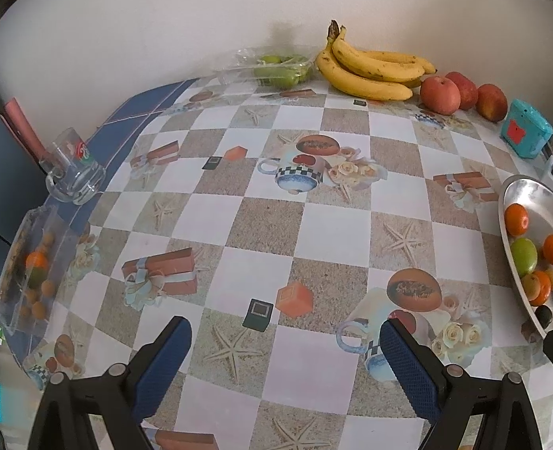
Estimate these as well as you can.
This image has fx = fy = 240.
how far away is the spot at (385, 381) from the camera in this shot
The spot at (385, 381) has a depth from the camera of 142 mm.
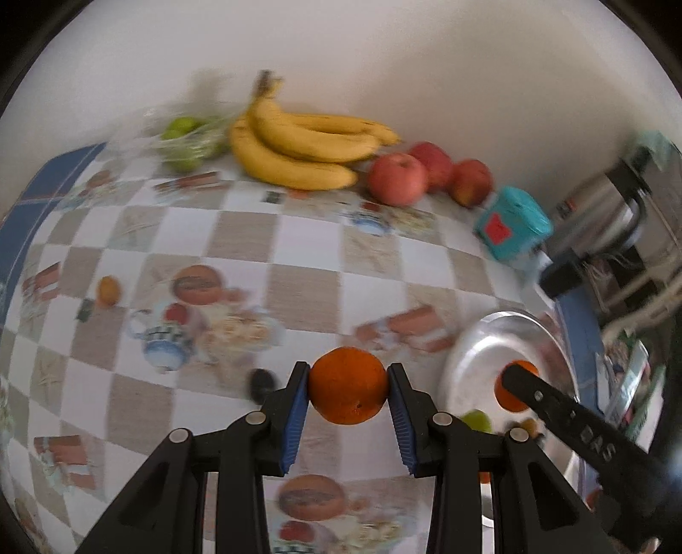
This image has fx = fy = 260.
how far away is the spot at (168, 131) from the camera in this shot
The spot at (168, 131) has a depth from the camera of 266 mm.
